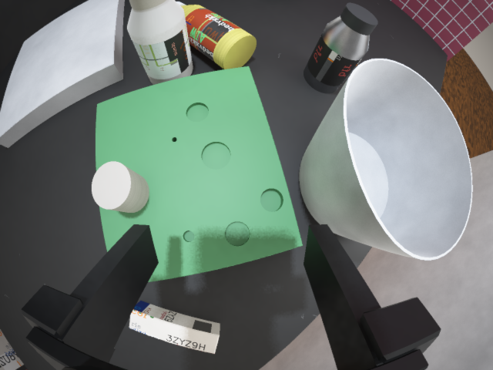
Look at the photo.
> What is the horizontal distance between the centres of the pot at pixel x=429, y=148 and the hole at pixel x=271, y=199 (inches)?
3.3 inches
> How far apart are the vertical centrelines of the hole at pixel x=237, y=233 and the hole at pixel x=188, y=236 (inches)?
1.4 inches
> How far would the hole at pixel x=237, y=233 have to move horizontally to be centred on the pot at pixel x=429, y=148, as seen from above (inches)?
4.6 inches
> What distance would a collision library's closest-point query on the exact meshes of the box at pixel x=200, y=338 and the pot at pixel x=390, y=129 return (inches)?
4.7 inches
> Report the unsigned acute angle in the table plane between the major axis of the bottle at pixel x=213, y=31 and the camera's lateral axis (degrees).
45 degrees
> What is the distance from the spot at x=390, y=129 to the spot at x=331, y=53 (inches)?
3.5 inches
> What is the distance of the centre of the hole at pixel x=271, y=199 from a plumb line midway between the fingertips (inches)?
1.8 inches
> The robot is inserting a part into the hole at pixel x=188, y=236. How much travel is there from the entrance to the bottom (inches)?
0.2 inches
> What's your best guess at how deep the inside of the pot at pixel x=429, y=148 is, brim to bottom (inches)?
3.8 inches
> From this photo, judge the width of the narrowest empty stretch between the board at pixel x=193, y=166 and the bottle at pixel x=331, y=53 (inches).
2.5 inches
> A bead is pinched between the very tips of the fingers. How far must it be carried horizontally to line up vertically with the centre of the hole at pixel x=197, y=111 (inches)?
4.2 inches
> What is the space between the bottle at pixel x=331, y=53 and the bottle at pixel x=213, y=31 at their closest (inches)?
2.2 inches
